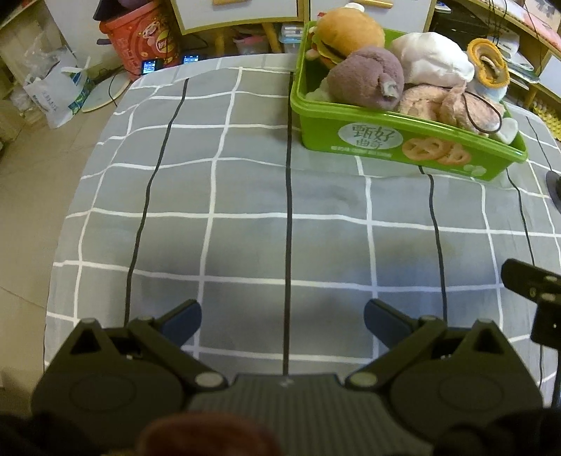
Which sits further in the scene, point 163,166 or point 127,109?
point 127,109

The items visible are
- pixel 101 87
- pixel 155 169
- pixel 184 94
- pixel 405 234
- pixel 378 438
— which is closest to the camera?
pixel 378 438

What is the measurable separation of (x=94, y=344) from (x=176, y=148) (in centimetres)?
23.6

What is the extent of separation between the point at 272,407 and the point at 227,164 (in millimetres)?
224

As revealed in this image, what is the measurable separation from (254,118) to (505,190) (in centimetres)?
30.9

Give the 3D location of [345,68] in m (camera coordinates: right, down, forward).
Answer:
(0.048, -0.142, 0.176)

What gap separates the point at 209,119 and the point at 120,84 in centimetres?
100.0

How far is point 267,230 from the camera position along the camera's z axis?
22.0 centimetres

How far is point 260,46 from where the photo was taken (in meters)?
0.744

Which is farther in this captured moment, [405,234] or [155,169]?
[155,169]

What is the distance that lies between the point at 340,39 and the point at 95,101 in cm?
118.7

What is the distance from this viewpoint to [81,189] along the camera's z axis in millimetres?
244

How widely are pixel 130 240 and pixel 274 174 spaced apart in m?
0.149

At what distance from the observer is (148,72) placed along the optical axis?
0.661 m

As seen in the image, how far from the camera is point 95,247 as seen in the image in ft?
0.681

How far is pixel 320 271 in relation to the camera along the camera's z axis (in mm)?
206

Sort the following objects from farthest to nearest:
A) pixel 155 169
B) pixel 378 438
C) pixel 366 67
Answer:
1. pixel 155 169
2. pixel 366 67
3. pixel 378 438

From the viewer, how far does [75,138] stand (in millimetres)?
760

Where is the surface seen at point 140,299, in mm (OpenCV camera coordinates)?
(-126, 50, 197)

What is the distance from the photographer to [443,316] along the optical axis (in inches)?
7.49

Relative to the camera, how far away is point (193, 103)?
28.1 cm

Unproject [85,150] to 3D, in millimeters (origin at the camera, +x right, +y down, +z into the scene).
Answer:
(-754, -341, 721)

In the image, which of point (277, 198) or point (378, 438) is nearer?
point (378, 438)
